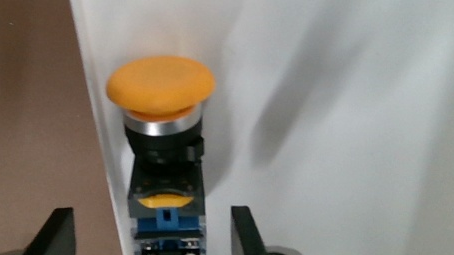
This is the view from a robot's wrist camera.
Question: How long is it, the yellow button located at (158, 87)?
Answer: About 4 cm.

Question: What is the distance between the camera and the yellow button located at (158, 87)?
Answer: About 15 cm.

